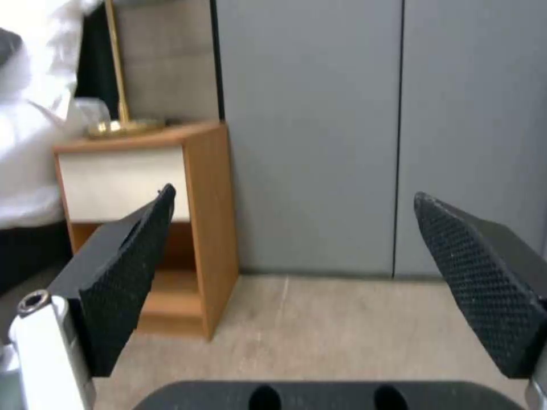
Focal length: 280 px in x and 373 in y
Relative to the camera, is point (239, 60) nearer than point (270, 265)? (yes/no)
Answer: Yes.
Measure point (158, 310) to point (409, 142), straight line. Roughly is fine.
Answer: Just about 81cm.
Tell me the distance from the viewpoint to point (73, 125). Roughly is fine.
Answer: The depth is 78cm.
